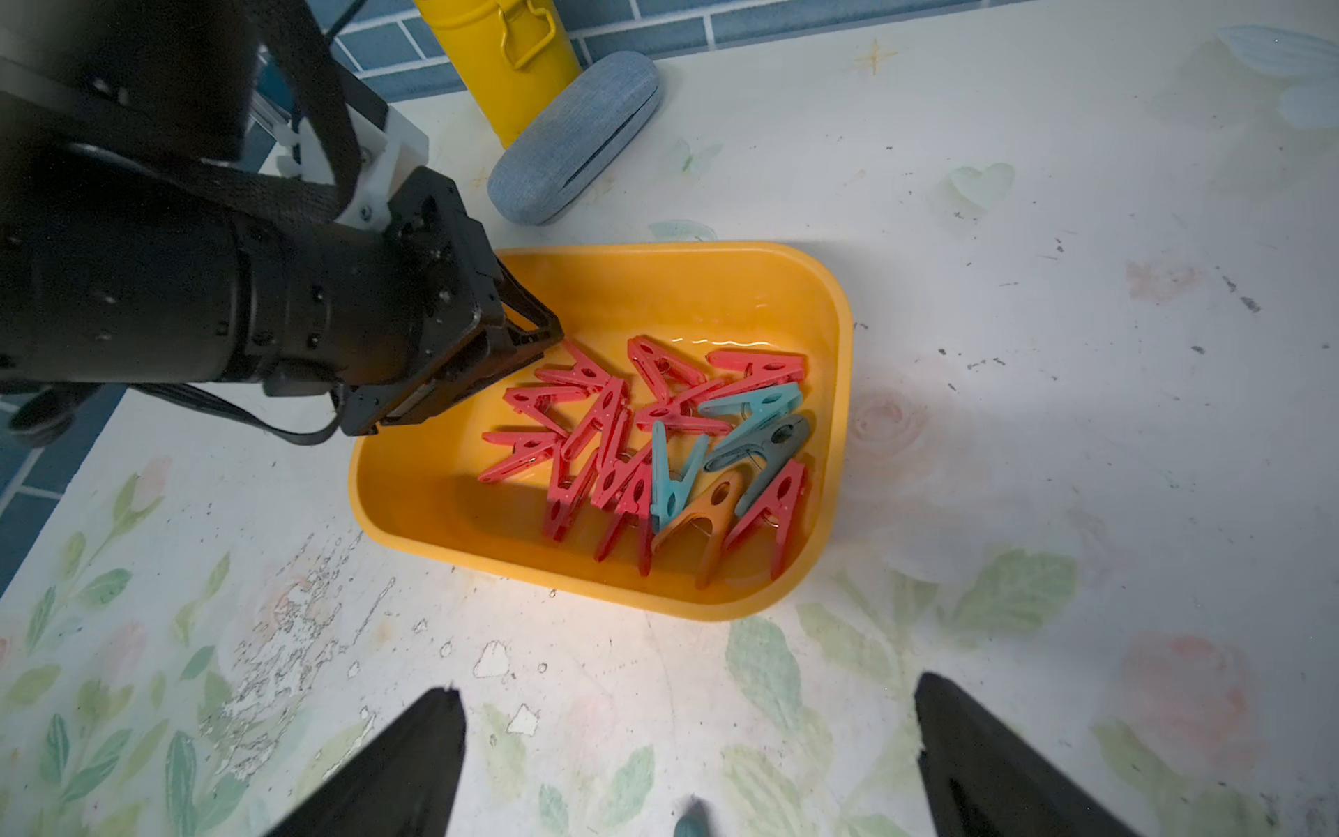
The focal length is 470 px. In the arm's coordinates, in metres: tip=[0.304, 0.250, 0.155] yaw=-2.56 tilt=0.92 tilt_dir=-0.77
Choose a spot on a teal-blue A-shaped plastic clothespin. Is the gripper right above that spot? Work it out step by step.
Teal-blue A-shaped plastic clothespin: pixel (671, 492)
Where the gripper would land: (762, 680)
Error right in the image ≈ -0.040 m
Error up in the image ≈ 0.084 m
Image right, in the arm's axes = (cos(yaw), sin(yaw)) = (cos(-2.56), sin(-2.56)) = (-0.836, -0.549)
Image up, in the arm's axes = (-sin(yaw), cos(yaw)) = (0.549, -0.836)
Move = error right × image right + error up × image up = -0.040 × (-0.836, -0.549) + 0.084 × (0.549, -0.836) = (0.080, -0.048) m
New position = tip + move = (0.304, 0.250) + (0.080, -0.048) = (0.384, 0.202) m
Distance to move = √(0.080² + (-0.048)²) = 0.093 m
Lined up (within 0.02 m)? 0.093 ≥ 0.02, so no
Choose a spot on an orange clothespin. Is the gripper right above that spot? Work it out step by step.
Orange clothespin: pixel (713, 503)
Where the gripper would land: (762, 680)
Error right in the image ≈ -0.017 m
Error up in the image ≈ 0.077 m
Image right, in the arm's axes = (cos(yaw), sin(yaw)) = (cos(-2.56), sin(-2.56)) = (-0.836, -0.549)
Image up, in the arm's axes = (-sin(yaw), cos(yaw)) = (0.549, -0.836)
Move = error right × image right + error up × image up = -0.017 × (-0.836, -0.549) + 0.077 × (0.549, -0.836) = (0.056, -0.055) m
New position = tip + move = (0.304, 0.250) + (0.056, -0.055) = (0.360, 0.195) m
Distance to move = √(0.056² + (-0.055)²) = 0.078 m
Lined up (within 0.02 m)? 0.078 ≥ 0.02, so no
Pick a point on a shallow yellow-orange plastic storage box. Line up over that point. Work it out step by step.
Shallow yellow-orange plastic storage box: pixel (732, 294)
Where the gripper would land: (762, 680)
Error right in the image ≈ 0.001 m
Error up in the image ≈ 0.181 m
Image right, in the arm's axes = (cos(yaw), sin(yaw)) = (cos(-2.56), sin(-2.56)) = (-0.836, -0.549)
Image up, in the arm's axes = (-sin(yaw), cos(yaw)) = (0.549, -0.836)
Move = error right × image right + error up × image up = 0.001 × (-0.836, -0.549) + 0.181 × (0.549, -0.836) = (0.099, -0.152) m
New position = tip + move = (0.304, 0.250) + (0.099, -0.152) = (0.403, 0.098) m
Distance to move = √(0.099² + (-0.152)²) = 0.181 m
Lined up already (within 0.02 m)? 0.181 ≥ 0.02, so no
